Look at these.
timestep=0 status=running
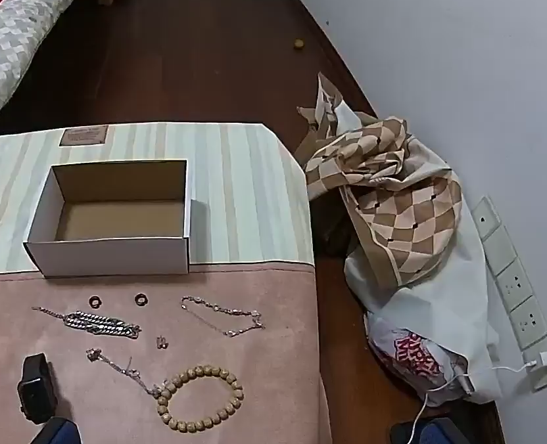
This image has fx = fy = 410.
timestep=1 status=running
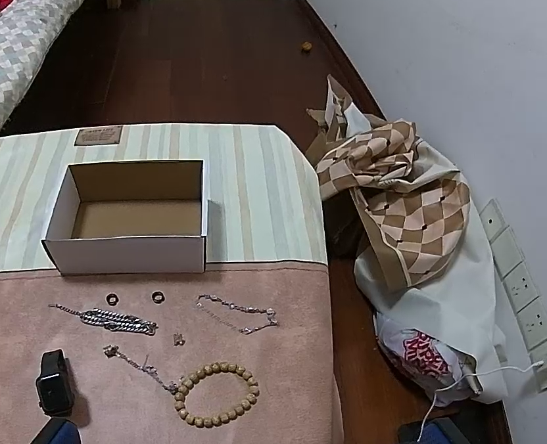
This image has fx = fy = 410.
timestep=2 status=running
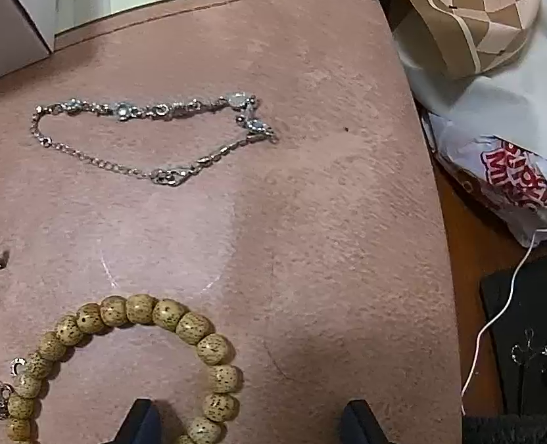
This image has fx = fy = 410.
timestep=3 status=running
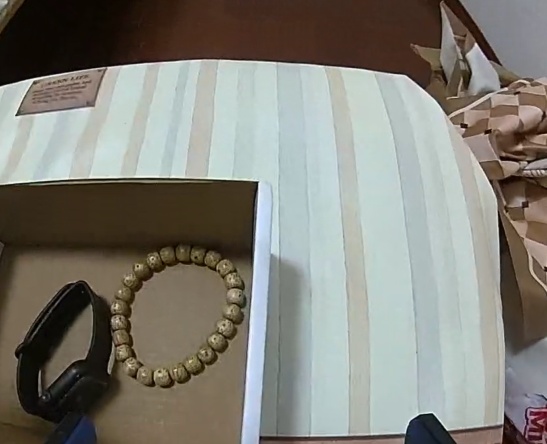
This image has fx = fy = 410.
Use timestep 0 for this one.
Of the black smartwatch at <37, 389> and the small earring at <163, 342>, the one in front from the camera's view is the black smartwatch.
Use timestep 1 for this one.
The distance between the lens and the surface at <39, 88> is 1446 mm.
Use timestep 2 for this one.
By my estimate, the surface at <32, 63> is 150 mm from the camera.
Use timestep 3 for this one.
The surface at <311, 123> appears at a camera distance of 279 mm.
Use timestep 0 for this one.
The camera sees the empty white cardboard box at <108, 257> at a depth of 415 mm.
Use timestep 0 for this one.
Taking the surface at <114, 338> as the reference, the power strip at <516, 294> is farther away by 362 mm.
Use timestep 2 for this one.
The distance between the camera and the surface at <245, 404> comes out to 118 mm.
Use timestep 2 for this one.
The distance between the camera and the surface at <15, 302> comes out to 122 mm.
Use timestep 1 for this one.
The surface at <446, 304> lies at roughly 799 mm from the camera.
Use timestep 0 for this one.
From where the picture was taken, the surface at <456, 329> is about 739 mm away.
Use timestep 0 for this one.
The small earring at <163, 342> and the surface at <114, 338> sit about 55 mm from each other.
